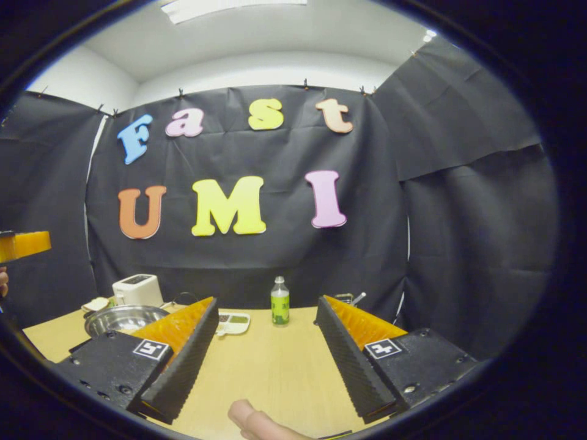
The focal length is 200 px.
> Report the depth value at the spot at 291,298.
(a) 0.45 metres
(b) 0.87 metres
b
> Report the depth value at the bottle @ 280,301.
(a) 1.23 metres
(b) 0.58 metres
b
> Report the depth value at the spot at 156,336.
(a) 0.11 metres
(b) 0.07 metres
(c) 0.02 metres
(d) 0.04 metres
b
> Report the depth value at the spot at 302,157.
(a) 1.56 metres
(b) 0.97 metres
b
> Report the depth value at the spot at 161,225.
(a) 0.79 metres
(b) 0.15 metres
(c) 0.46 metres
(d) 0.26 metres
a
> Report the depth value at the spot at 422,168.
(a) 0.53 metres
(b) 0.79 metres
b
